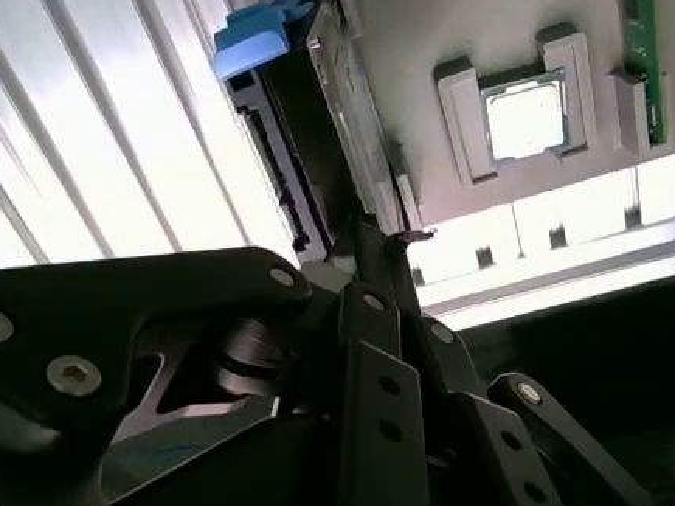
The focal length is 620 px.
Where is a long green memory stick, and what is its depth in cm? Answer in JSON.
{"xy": [641, 3], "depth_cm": 24.4}
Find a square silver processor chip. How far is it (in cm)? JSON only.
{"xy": [528, 110], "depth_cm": 27.5}
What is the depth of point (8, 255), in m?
0.346
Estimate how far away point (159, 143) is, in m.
0.309
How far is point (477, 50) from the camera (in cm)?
27.3
